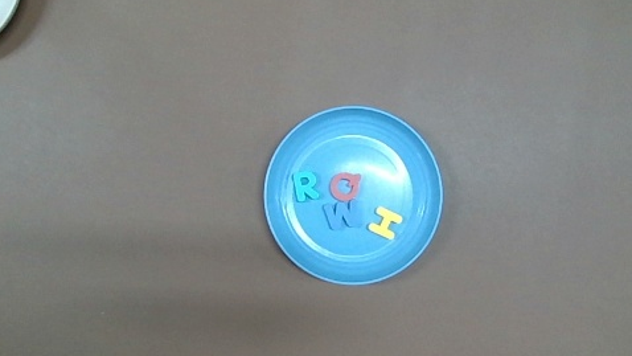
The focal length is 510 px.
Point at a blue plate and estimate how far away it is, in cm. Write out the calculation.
Position in the image: (355, 197)
Opposite edges: (265, 195), (442, 195)
Apparent size = 442 − 265 = 177 px
Actual size ≈ 19.6 cm
Distance from the camera = focal length × actual size / apparent size = 510 × 19.6 / 177 = 56.5 cm
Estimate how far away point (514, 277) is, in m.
0.592
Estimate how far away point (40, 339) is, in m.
0.607
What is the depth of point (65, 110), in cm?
58.9
